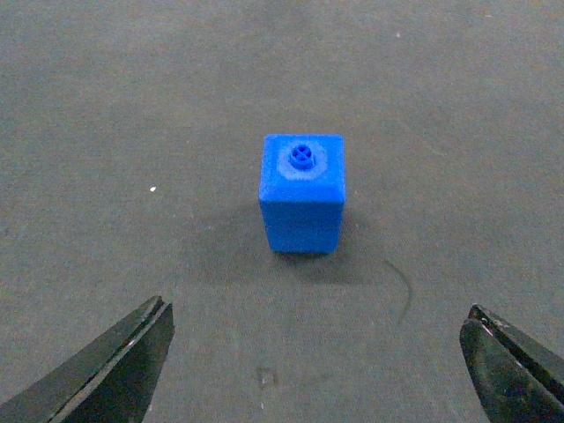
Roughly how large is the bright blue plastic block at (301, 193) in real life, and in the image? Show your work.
Physical size: about 7.7 cm
Endpoints: (301, 135), (301, 252)
Apparent size = 252 - 135 = 117 px
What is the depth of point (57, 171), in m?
0.297
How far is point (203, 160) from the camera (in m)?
0.295
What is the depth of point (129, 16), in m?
0.425
